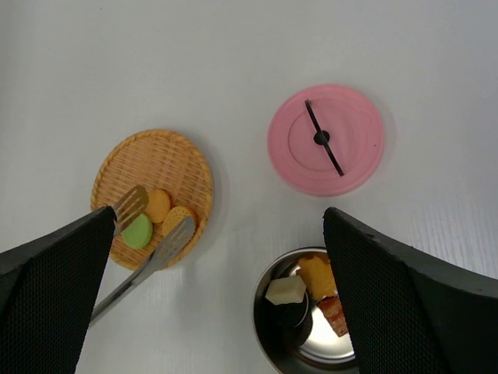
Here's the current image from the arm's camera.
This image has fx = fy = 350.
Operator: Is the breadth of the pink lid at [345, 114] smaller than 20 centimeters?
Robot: yep
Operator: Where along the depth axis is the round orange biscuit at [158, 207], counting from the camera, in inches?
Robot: About 17.0 inches.
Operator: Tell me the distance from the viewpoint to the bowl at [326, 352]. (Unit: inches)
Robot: The camera is 13.2 inches from the bowl at [326, 352].
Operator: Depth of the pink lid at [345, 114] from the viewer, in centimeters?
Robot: Depth: 37.4 centimeters.
